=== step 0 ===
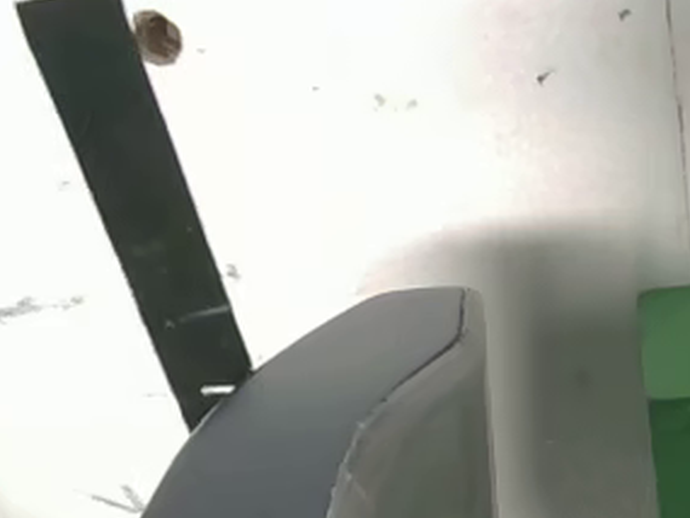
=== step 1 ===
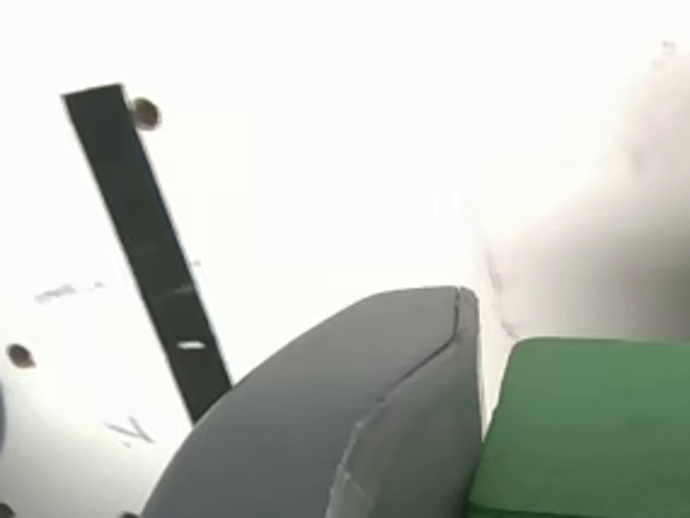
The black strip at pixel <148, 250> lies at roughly 30.2 cm from the camera.
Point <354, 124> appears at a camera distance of 26.9 cm.
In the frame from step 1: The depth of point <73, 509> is 35.0 cm.
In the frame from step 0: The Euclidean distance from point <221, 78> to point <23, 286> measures 6.5 cm.
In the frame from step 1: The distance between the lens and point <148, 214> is 29.7 cm.
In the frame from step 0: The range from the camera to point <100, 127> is 18.7 cm.
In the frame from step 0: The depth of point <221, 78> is 17.8 cm.
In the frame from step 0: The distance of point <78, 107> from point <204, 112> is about 2.4 cm.
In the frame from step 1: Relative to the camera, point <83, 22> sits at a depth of 28.2 cm.
